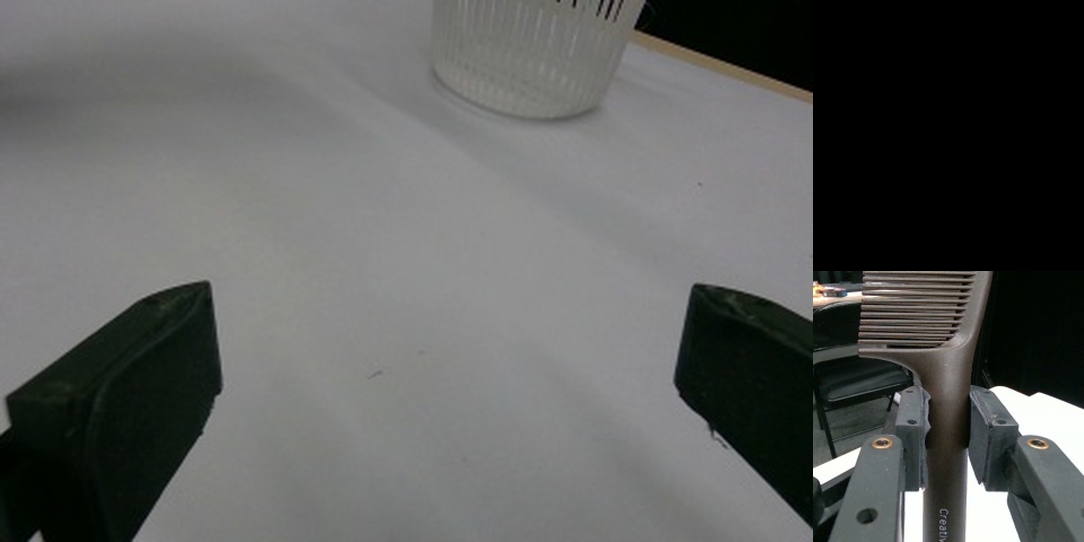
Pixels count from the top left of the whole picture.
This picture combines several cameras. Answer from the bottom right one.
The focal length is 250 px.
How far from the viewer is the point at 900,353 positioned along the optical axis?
0.316 feet

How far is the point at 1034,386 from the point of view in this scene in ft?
4.24

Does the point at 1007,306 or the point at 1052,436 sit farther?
the point at 1007,306

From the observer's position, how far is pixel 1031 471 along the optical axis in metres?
0.07

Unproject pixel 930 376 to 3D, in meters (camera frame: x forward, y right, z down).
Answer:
(0.097, -0.007, -0.012)

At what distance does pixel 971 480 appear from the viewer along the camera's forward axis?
13.18 inches

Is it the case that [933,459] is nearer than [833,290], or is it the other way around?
[933,459]

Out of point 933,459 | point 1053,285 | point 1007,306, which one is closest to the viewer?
point 933,459

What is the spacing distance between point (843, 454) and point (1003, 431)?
52.50 inches

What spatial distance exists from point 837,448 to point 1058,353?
3.946ft

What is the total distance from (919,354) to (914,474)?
0.05 metres

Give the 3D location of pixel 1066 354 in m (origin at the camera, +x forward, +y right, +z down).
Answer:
(1.110, 0.513, -0.230)

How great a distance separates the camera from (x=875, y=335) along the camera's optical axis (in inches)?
3.79

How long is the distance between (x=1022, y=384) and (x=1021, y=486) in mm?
1338

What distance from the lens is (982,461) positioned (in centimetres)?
8.6

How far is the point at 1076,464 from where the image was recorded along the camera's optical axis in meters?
0.37

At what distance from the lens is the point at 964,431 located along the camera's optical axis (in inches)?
4.06
